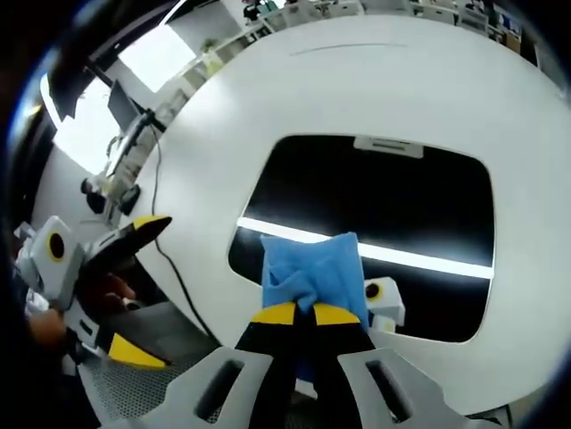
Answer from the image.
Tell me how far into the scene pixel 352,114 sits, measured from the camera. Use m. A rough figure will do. Depth: 0.19 metres.
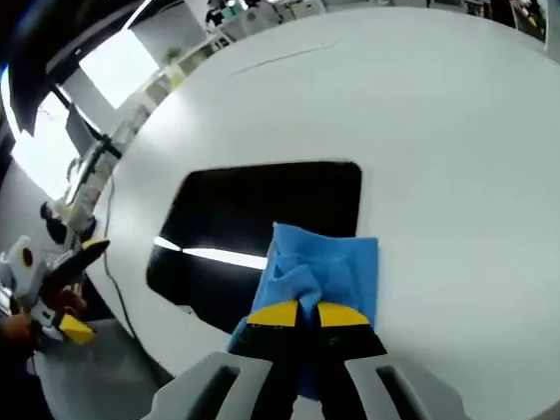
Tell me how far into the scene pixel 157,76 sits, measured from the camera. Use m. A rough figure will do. Depth: 3.22 metres.
